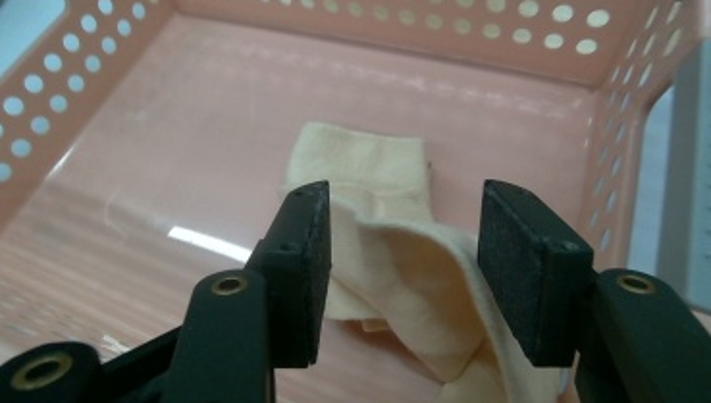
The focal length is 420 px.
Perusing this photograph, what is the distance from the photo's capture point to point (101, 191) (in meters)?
0.23

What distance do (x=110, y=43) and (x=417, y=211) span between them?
21.1cm

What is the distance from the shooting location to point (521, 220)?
7.9cm

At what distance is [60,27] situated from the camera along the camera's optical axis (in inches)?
8.83

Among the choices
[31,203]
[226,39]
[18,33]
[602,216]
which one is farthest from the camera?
[18,33]

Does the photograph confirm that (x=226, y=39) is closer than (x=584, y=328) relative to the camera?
No

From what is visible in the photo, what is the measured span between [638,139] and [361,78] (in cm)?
14.2

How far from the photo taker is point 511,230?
3.24 inches

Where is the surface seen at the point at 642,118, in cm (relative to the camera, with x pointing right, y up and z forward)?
(9.9, 2.8, 13.8)

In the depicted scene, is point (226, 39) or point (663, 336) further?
point (226, 39)

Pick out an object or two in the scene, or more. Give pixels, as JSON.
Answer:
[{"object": "cream sock", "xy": [399, 251]}]

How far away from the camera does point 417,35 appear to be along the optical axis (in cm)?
22.6

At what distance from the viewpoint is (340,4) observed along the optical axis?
0.23 metres

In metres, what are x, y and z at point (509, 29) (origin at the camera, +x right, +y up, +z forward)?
(0.076, 0.084, 0.200)

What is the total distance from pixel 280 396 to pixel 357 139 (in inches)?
4.25

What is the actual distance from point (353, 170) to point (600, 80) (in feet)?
0.44

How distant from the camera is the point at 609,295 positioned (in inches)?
2.52

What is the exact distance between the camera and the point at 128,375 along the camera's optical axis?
6.4cm
